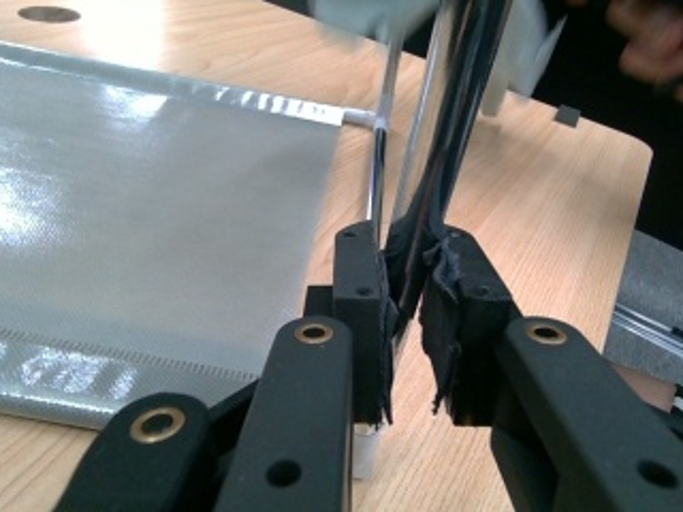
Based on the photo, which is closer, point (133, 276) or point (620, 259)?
point (133, 276)

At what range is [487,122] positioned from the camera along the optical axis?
399mm

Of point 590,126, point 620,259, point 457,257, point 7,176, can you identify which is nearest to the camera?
point 457,257

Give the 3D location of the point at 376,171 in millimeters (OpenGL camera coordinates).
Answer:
(23, 54, -295)

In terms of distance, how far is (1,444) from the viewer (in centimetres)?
14.1

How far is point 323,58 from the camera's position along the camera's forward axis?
0.455 m

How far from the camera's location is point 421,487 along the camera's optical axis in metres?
0.149

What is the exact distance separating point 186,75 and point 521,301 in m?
0.302

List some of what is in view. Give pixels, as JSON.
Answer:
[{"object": "mesh sheet", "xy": [97, 214]}]

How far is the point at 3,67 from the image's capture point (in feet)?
1.079

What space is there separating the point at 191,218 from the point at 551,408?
20.9cm

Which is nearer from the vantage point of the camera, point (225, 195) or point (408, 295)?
point (408, 295)

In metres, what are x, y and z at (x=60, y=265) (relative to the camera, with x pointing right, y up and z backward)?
(-0.119, -0.004, -0.199)

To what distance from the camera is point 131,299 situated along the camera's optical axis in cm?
19.1

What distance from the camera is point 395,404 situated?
17.2 cm

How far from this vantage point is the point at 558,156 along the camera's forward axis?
36.7cm

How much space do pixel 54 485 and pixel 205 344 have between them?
0.063m

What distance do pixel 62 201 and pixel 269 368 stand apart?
0.210 metres
